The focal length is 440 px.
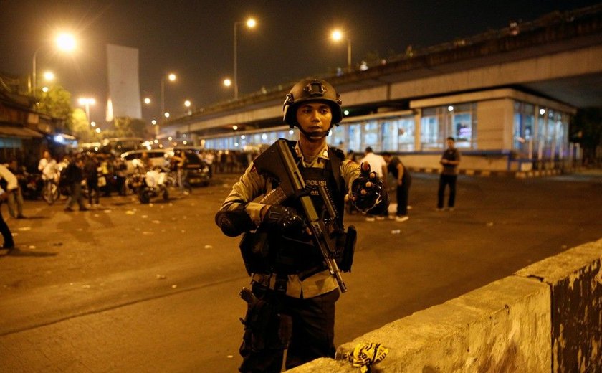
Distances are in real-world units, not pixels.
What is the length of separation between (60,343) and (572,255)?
14.5 feet

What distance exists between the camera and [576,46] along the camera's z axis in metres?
21.3

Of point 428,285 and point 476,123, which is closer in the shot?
point 428,285

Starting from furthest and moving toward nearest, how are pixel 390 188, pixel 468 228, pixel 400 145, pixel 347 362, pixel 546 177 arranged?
pixel 400 145 → pixel 546 177 → pixel 390 188 → pixel 468 228 → pixel 347 362

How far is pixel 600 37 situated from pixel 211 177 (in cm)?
1958

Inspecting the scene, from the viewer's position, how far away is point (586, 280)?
3.11m

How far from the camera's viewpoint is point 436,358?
196 cm

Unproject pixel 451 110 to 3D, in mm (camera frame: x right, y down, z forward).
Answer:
(9665, -4890, 28266)

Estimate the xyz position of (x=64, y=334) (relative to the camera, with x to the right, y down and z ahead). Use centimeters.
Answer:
(-226, 142, 423)

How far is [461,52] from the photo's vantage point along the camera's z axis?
24.8m

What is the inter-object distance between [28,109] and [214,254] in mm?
23665

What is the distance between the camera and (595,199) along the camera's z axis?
45.6ft

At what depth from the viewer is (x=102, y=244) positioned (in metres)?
8.30

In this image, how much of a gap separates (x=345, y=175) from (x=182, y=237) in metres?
7.04

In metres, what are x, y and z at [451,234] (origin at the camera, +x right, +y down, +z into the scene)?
(3.04, 0.98, 8.92)

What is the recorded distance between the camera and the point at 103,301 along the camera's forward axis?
204 inches

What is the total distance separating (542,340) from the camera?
271cm

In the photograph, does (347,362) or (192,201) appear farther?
(192,201)

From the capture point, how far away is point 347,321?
14.9 feet

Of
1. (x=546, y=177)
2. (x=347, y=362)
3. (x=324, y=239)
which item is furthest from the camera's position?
(x=546, y=177)

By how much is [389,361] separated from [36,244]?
332 inches

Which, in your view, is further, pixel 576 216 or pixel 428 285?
pixel 576 216

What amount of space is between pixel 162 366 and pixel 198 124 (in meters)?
60.8
